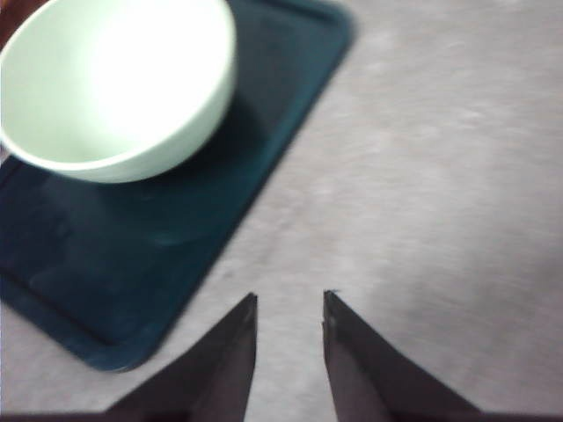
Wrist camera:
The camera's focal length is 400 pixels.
(1) If I drew a straight line from the point at (128, 245) to the point at (341, 400), how long would it be? I need it in m.
Solution: 0.172
(2) If I drew a straight line from the point at (142, 120) to the point at (480, 360), how long would it be? I need it in m.
Solution: 0.236
(3) If I drew a straight line from the point at (31, 352) to the point at (353, 354), how long would it be? I need it in m.
Solution: 0.207
(4) does the point at (341, 400) sit closer to the lens than the point at (31, 352) does
Solution: Yes
(5) Tell me the distance between the camera and the point at (128, 245). I need it in m.
Solution: 0.231
(6) Is the point at (335, 244) nearer the camera than the point at (480, 360), or is it the reverse?
Solution: point at (480, 360)
(7) distance from camera to the point at (353, 354)? I need it in m.
Solution: 0.086
(8) Could you estimate how far the point at (142, 120) is from the camera? I need it in m.
Solution: 0.258
